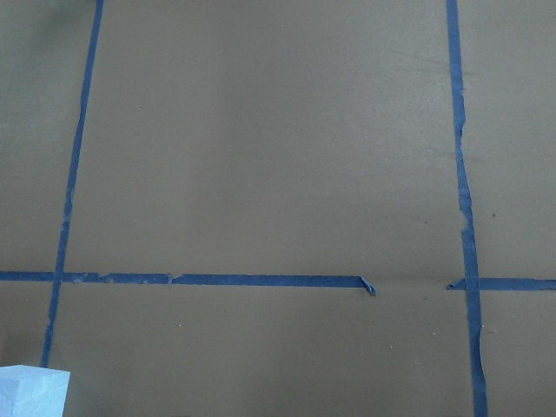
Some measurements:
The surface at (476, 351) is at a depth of 32 centimeters.
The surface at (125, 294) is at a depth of 39 centimeters.
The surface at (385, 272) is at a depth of 34 centimeters.
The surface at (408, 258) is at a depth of 34 centimeters.
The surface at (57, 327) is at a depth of 40 centimeters.
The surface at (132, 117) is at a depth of 44 centimeters.
